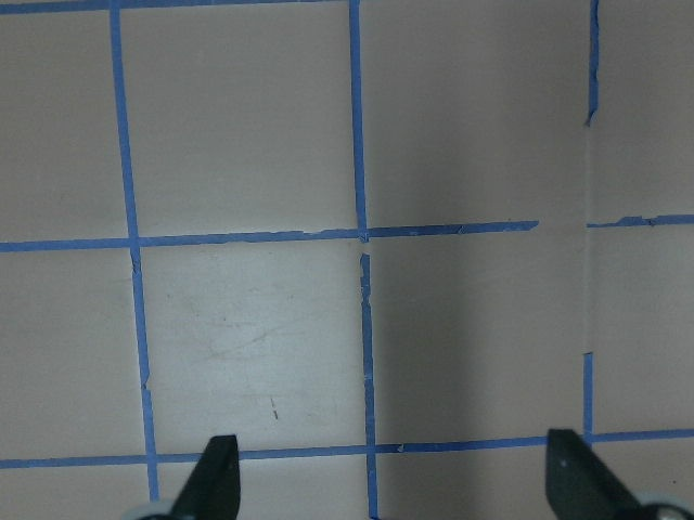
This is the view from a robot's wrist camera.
Operator: Could you estimate how far the point at (452,236) is from the camera? (Unit: inches)
Robot: Roughly 20.9 inches.
Operator: Could you estimate how far the point at (267,342) is from the camera? (Unit: inches)
Robot: Roughly 21.2 inches.
Operator: Could you estimate how far the point at (193,417) is from the camera? (Unit: inches)
Robot: Roughly 21.5 inches.
